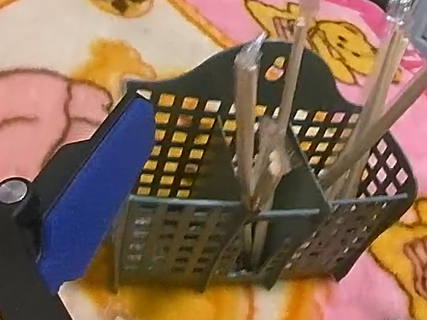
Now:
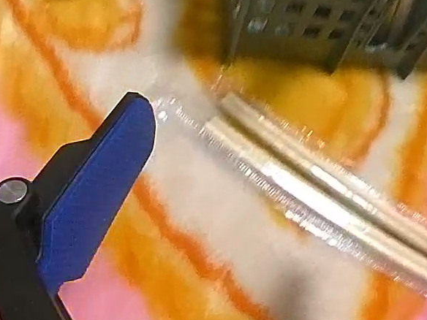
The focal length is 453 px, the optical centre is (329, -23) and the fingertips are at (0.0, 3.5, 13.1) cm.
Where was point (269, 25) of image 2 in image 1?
[141, 268]
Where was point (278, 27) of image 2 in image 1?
[149, 266]
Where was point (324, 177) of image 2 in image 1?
out of view
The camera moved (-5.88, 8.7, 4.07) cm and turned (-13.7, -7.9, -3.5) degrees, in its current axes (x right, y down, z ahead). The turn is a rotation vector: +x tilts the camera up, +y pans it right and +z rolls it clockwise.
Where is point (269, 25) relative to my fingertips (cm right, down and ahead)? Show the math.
In image 1: (141, 268)
Lens distortion: too large to triangulate
Depth by eye ≈ 21.6 cm
Right of the camera = (x - centre x) · depth / focal length = (269 - 329) · 21.6 / 453 = -2.9 cm
Down from the camera = (y - centre y) · depth / focal length = (25 - (-23)) · 21.6 / 453 = 2.3 cm
From the fingertips = (right, down, depth) - fingertips = (-2.9, 2.3, 21.6) - (0.0, 3.5, 13.1) = (-2.9, -1.2, 8.5) cm
Between the fingers? no
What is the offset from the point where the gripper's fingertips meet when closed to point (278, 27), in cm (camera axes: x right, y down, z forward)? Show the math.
In image 1: (149, 266)
Lens distortion: too large to triangulate
Depth by eye ≈ 22.0 cm
Right of the camera = (x - centre x) · depth / focal length = (278 - 329) · 22.0 / 453 = -2.5 cm
Down from the camera = (y - centre y) · depth / focal length = (27 - (-23)) · 22.0 / 453 = 2.4 cm
From the fingertips = (right, down, depth) - fingertips = (-2.5, 2.4, 22.0) - (0.0, 3.5, 13.1) = (-2.5, -1.1, 8.9) cm
Between the fingers? no
